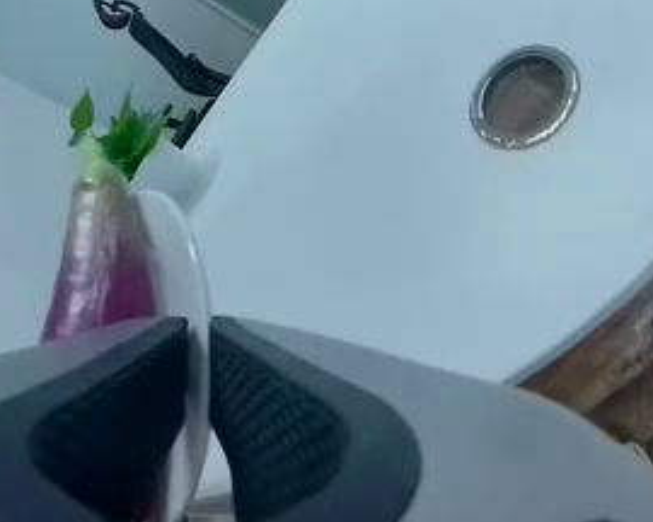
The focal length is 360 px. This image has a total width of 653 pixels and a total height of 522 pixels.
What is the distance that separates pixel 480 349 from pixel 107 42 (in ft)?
7.681

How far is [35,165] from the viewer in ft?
5.337

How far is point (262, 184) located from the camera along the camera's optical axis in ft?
1.302

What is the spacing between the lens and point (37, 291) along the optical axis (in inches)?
55.75

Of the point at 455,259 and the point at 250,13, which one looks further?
the point at 250,13

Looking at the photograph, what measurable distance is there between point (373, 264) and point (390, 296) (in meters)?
0.026

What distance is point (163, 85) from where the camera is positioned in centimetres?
193.9

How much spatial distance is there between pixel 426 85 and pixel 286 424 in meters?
0.252

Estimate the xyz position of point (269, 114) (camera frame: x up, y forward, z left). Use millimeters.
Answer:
(182, 436, 66)

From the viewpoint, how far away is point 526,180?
0.633 feet

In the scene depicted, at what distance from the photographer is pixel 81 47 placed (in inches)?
62.09

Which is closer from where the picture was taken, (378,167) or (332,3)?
(378,167)

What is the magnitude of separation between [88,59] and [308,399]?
242.6cm

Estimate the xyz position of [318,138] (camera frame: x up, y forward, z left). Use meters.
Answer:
(0.116, 0.346, 0.005)

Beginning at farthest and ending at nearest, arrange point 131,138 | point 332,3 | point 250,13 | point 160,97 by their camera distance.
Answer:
point 160,97
point 250,13
point 131,138
point 332,3

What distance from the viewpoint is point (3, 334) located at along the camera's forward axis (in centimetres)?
123.1

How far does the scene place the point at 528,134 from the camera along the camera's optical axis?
19.5 cm

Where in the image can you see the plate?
[189,276]
